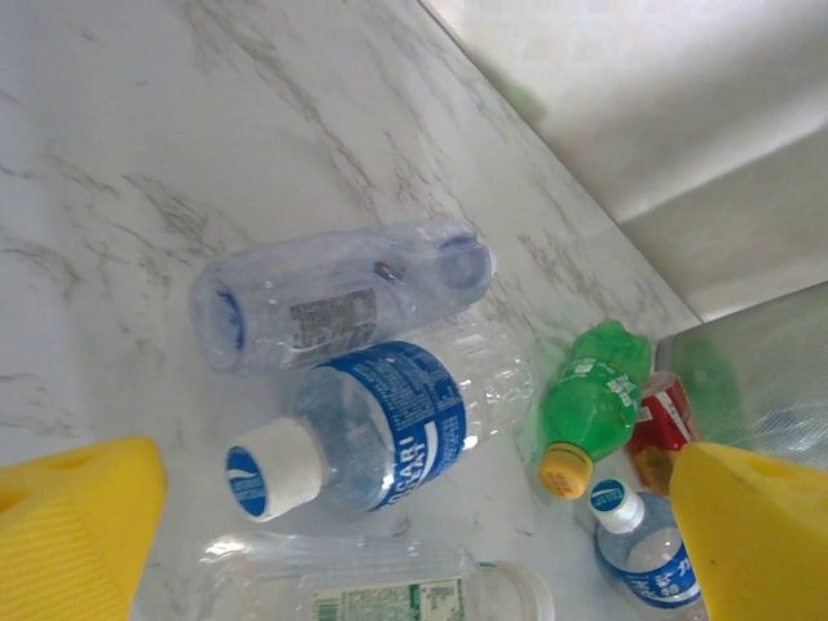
**Using camera axes x right, y up, z backward, what displacement in meters would take the gripper's fingertips to the blue label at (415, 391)?**
[0.000, -0.003, -0.103]

